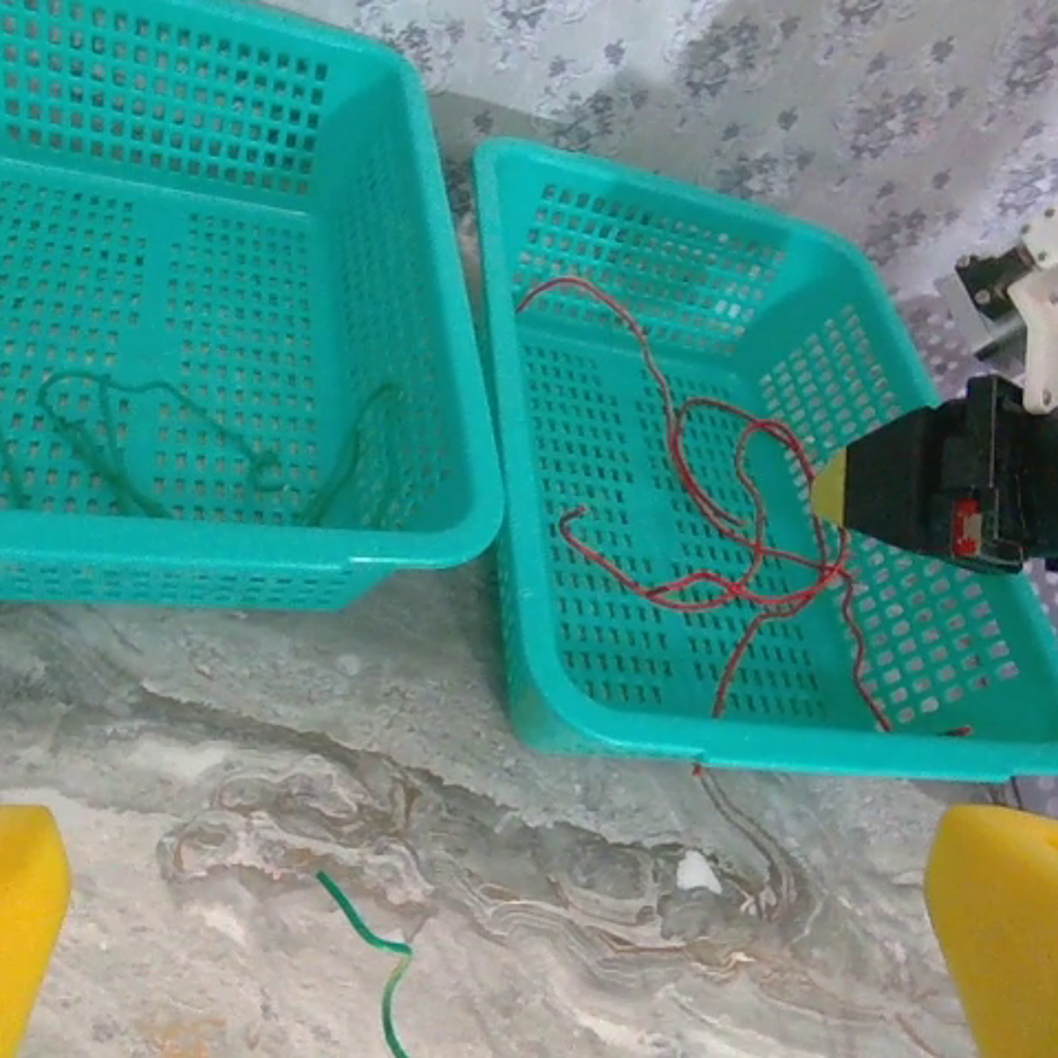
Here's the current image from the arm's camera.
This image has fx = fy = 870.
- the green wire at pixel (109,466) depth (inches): 15.5
